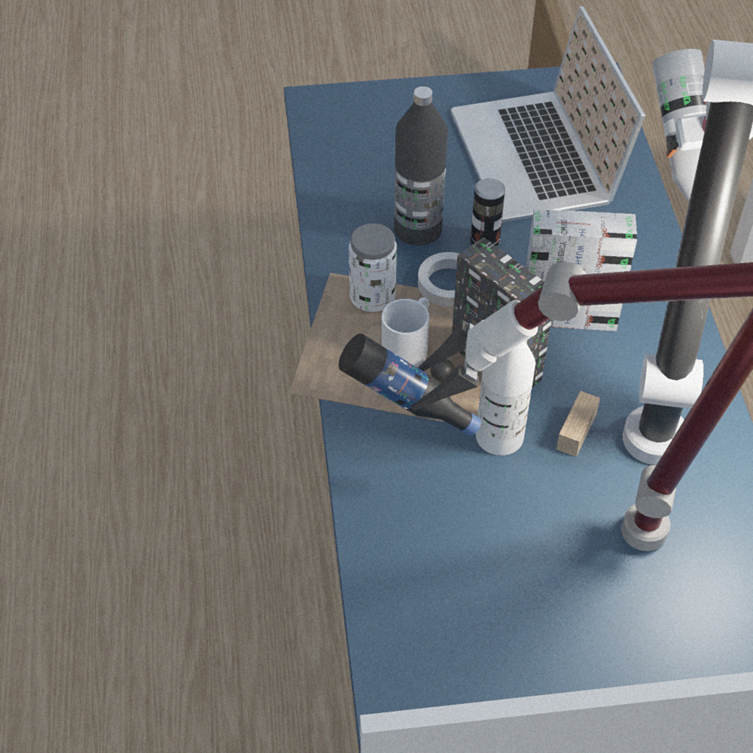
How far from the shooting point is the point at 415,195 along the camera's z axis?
2239mm

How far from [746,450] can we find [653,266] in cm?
41.3

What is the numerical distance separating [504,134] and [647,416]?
758 millimetres

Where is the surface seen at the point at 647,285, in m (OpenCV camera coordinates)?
(0.329, -0.110, 1.575)

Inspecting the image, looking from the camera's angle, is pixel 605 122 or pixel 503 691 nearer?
pixel 503 691

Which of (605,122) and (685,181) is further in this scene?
(605,122)

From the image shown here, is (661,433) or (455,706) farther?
(661,433)

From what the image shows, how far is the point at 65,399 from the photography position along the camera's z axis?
124.84 inches

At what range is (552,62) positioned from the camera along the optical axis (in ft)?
11.336

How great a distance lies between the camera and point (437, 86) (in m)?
2.614

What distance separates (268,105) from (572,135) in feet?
5.152

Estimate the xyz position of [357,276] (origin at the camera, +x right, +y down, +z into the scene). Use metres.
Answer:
(-0.032, -0.167, 2.170)

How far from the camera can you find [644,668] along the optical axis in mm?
1817

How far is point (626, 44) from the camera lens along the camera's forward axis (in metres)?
4.053

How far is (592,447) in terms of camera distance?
2.055m

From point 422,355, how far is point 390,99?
2.242 ft

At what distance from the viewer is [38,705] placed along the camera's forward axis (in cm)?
267.2

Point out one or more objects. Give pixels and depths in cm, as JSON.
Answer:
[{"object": "jar", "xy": [372, 267], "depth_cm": 213.9}, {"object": "block", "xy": [577, 424], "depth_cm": 203.2}]
